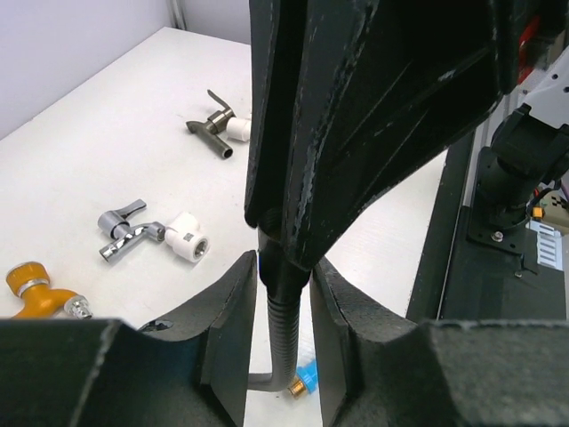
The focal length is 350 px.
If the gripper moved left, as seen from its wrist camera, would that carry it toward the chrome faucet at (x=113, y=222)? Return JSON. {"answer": "yes"}
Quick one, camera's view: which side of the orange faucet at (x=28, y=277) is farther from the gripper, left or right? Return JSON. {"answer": "left"}
